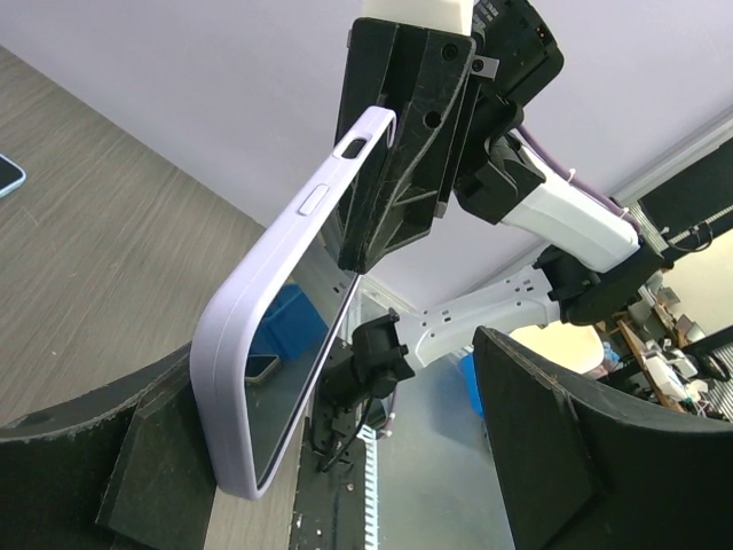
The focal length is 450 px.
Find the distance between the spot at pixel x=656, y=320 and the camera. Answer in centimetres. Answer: Roughly 535.3cm from the viewpoint.
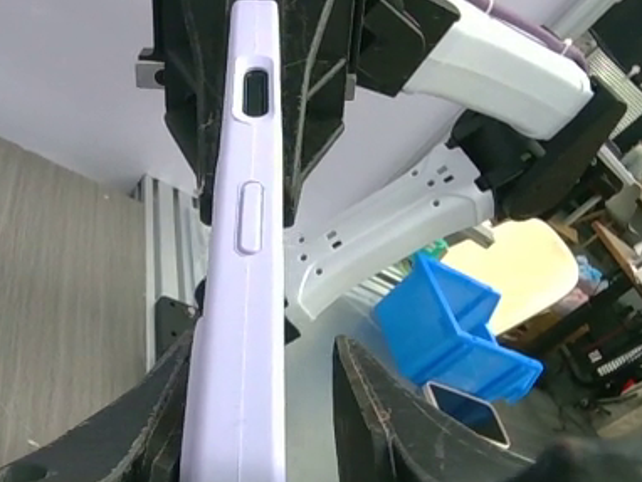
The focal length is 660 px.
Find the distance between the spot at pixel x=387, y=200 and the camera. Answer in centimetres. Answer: Roughly 55.1cm from the viewpoint.
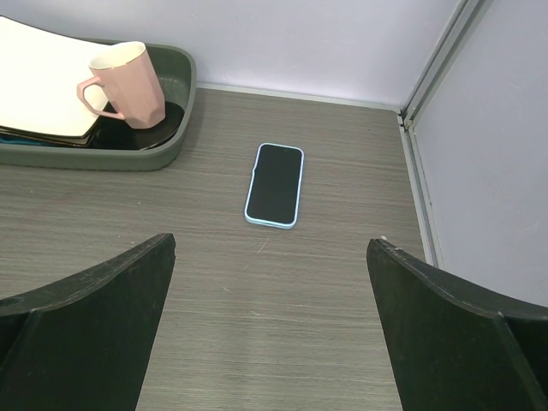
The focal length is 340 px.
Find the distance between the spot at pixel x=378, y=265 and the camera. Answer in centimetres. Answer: Roughly 13.5cm from the viewpoint.
